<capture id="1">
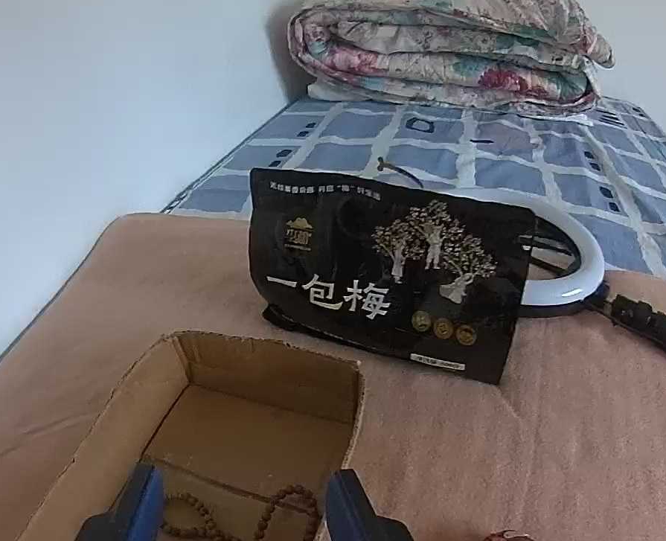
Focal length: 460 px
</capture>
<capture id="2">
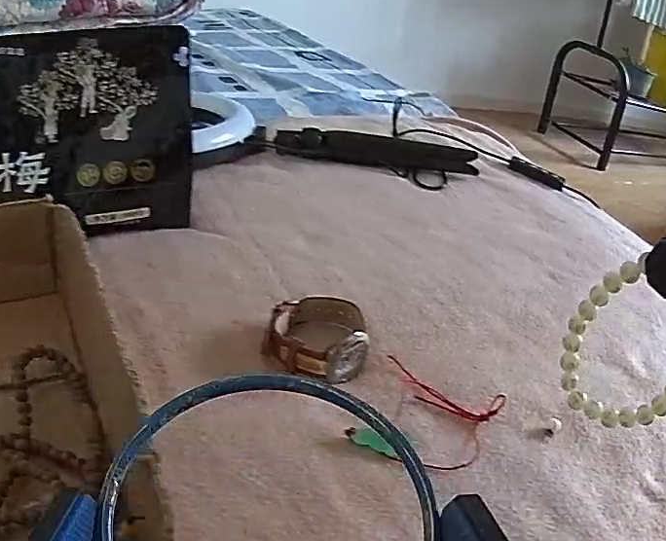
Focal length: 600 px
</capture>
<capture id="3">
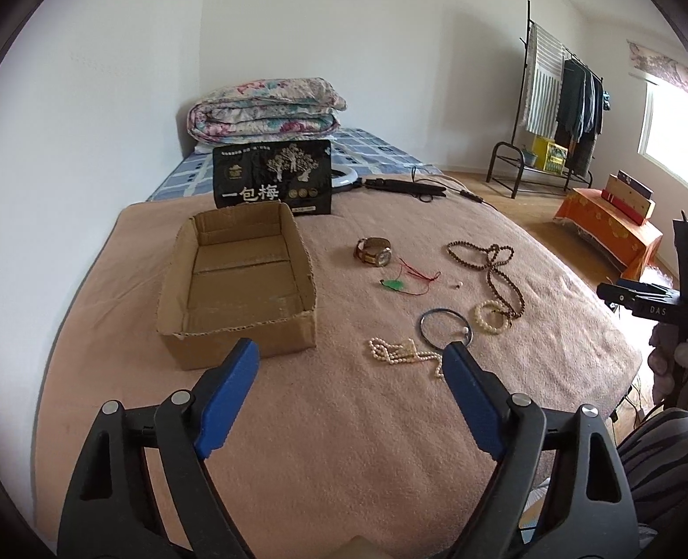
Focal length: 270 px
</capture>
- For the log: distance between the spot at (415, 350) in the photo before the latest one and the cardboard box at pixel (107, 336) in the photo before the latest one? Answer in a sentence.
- The distance of the spot at (415, 350) in the photo before the latest one from the cardboard box at pixel (107, 336) in the photo before the latest one is about 0.19 metres.
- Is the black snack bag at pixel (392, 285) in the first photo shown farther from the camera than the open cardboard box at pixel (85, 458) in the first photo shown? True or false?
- true
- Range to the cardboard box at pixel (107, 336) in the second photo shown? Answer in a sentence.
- Measured from the camera, the cardboard box at pixel (107, 336) in the second photo shown is 0.24 metres away.
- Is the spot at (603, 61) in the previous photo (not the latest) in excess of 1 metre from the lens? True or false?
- true
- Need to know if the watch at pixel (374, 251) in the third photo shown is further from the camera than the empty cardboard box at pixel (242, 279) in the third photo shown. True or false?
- true
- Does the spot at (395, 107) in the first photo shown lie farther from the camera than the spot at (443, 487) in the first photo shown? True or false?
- true
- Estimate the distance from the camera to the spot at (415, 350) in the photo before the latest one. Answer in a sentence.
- Looking through the camera, the spot at (415, 350) in the photo before the latest one is about 0.36 metres away.
